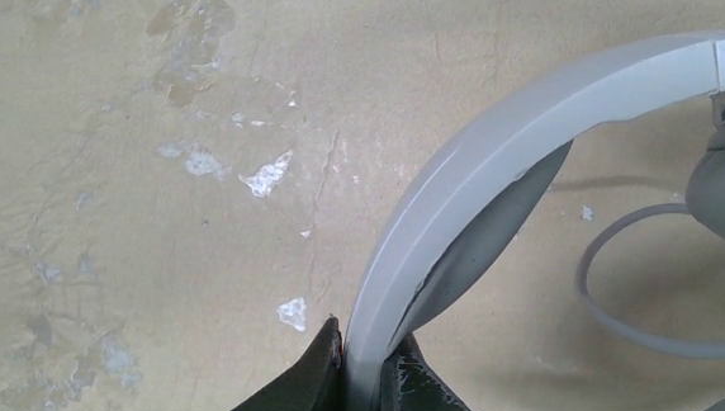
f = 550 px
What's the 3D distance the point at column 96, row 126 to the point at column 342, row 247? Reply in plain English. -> In the real scene, the point at column 96, row 126 and the point at column 342, row 247 are separated by 14.9 centimeters, point to point.
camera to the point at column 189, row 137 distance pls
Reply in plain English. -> The z-distance from the camera to the point at column 189, row 137 is 29.0 centimeters.
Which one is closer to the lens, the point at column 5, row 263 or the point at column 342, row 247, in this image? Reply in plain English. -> Out of the point at column 5, row 263 and the point at column 342, row 247, closest to the camera is the point at column 342, row 247.
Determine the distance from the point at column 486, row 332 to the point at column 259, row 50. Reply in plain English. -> Between the point at column 486, row 332 and the point at column 259, row 50, the distance is 17.7 centimeters.
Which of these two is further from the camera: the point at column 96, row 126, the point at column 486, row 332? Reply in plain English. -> Between the point at column 486, row 332 and the point at column 96, row 126, the one that lies farther from the camera is the point at column 96, row 126.
